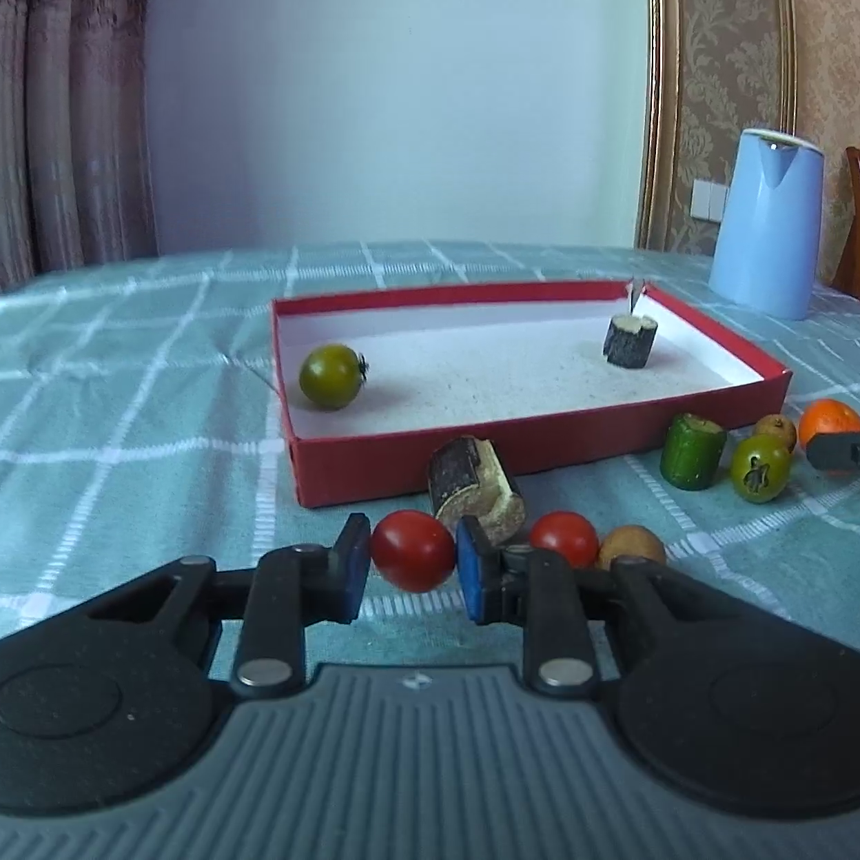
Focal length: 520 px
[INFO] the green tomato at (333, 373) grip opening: 0.03 metres
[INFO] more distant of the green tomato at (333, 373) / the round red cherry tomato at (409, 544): The green tomato
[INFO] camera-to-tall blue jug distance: 0.49 metres
